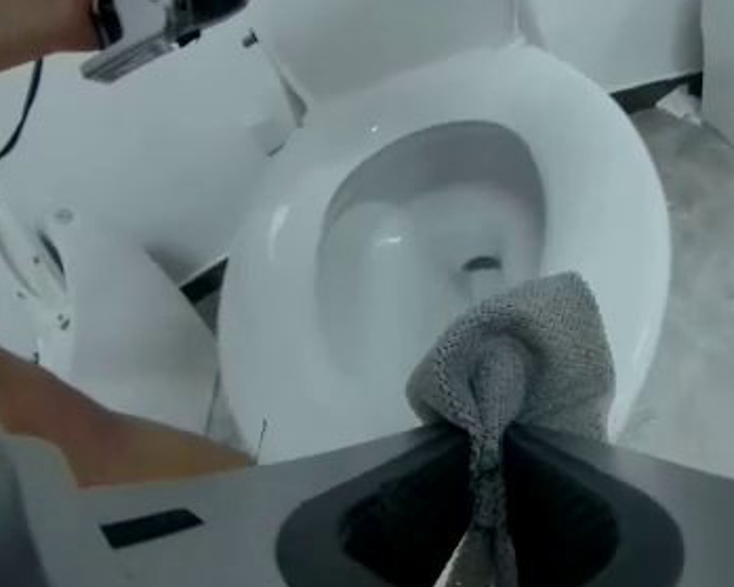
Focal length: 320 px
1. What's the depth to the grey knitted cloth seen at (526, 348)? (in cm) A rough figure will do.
10 cm.
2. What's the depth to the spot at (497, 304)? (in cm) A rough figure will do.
10 cm.
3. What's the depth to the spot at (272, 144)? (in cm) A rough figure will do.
87 cm.
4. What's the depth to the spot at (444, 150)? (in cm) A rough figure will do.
38 cm.
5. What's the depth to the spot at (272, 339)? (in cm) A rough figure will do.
25 cm.
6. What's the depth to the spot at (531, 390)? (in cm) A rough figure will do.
10 cm.
